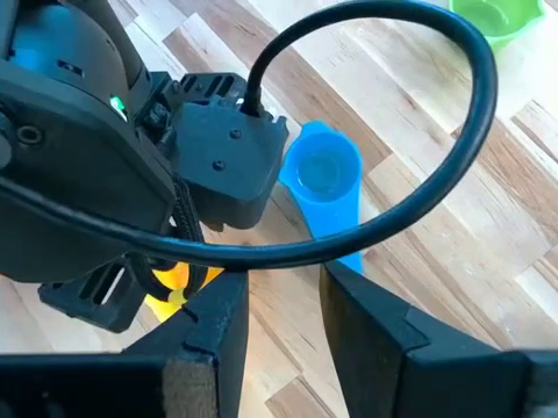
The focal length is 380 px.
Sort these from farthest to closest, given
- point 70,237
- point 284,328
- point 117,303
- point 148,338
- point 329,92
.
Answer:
point 329,92 → point 284,328 → point 117,303 → point 70,237 → point 148,338

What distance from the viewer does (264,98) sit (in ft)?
1.138

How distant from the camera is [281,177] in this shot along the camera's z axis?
30.7cm

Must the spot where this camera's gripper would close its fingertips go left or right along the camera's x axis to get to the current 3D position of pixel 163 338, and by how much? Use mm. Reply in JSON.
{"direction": "left", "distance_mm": 22}

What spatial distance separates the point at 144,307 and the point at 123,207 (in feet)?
0.841

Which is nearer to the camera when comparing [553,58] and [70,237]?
[70,237]

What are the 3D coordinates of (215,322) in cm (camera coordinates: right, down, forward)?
(-1.1, 2.0, 6.7)

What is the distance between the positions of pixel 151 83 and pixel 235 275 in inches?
4.97

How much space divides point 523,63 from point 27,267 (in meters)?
0.383

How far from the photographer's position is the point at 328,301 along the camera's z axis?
9.7 cm

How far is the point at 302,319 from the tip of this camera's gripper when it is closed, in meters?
0.223

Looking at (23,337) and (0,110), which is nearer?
(0,110)

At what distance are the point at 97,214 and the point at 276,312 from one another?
24.2cm

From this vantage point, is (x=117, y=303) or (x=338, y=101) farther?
(x=338, y=101)

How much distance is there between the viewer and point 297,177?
323 mm

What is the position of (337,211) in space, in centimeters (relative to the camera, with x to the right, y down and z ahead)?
(4.6, 0.2, 30.2)

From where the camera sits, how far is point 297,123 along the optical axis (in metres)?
0.341

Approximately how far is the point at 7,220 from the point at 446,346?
0.105m

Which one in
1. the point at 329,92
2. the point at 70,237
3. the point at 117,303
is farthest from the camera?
the point at 329,92

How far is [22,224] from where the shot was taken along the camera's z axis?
0.096 metres

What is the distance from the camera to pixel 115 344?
0.330m

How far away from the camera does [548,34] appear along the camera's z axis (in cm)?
33.0

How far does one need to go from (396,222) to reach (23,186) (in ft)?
0.305

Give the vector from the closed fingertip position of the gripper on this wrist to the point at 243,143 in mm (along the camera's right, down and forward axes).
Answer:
(-20, -51, 73)

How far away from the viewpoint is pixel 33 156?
0.281ft

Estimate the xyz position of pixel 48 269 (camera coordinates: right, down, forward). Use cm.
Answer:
(-7.1, 1.9, 11.0)

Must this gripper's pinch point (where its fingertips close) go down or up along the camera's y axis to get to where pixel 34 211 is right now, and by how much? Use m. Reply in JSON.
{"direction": "up", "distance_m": 0.018}
